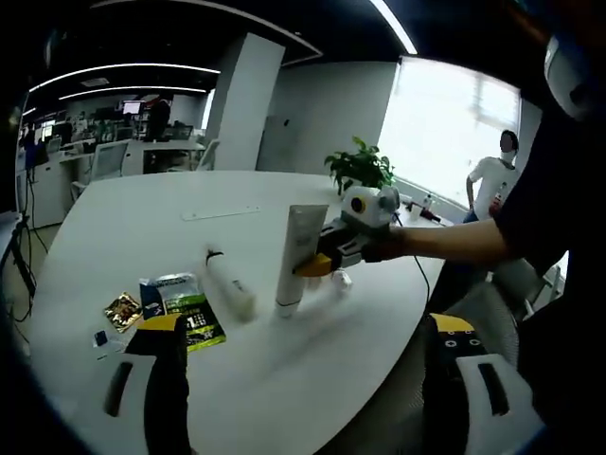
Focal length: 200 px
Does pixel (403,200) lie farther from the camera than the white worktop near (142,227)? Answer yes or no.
yes
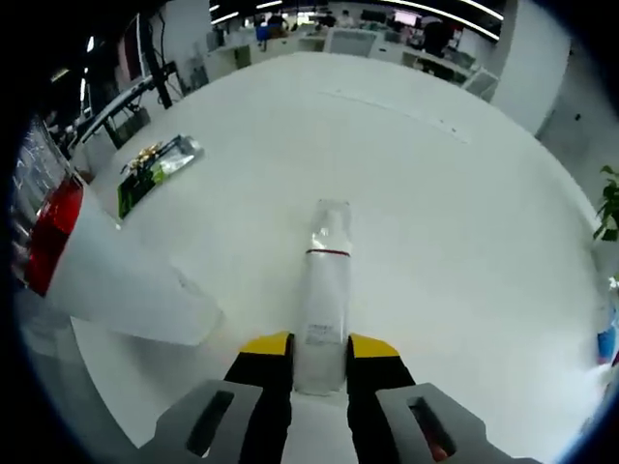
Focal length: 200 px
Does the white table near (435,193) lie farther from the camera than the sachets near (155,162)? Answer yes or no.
no
